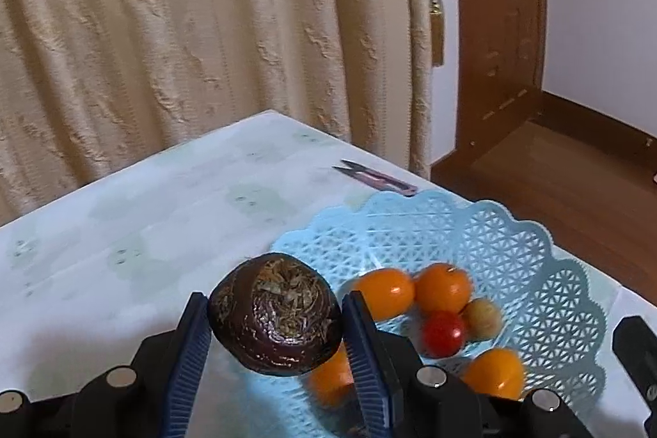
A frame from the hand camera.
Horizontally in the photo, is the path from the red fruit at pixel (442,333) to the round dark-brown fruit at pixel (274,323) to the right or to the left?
left
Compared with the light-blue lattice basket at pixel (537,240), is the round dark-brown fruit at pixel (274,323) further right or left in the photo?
left
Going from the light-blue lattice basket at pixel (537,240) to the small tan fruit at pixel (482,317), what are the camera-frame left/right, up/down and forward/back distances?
45 mm left, then 44 mm down, then 8 mm back
